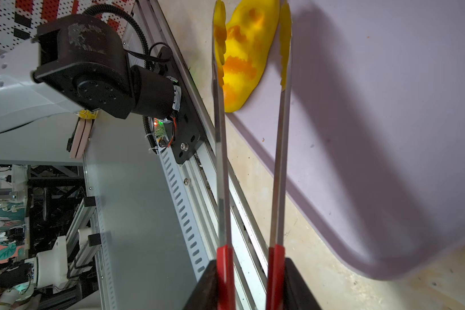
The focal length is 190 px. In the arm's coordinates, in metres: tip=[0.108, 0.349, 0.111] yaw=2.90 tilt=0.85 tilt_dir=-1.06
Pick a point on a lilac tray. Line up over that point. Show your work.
Lilac tray: pixel (404, 144)
Spot straight below the gripper: (316, 236)
Gap right in the picture ≈ 0.068 m
Gap up in the picture ≈ 0.068 m
Picture right, in the arm's axes = (cos(yaw), sin(yaw)) = (cos(2.90), sin(2.90)) = (-0.971, 0.239)
Picture up, in the arm's axes = (-sin(yaw), cos(yaw)) = (-0.239, -0.971)
Move = gap right × picture right + gap up × picture up = 0.068 × (-0.971, 0.239) + 0.068 × (-0.239, -0.971) = (-0.082, -0.050) m
New position = tip + move = (0.108, 0.349) + (-0.082, -0.050) = (0.026, 0.299) m
Length of the move = √((-0.082)² + (-0.050)²) = 0.096 m
Lined up before the move (within 0.02 m)? 0.096 ≥ 0.02, so no
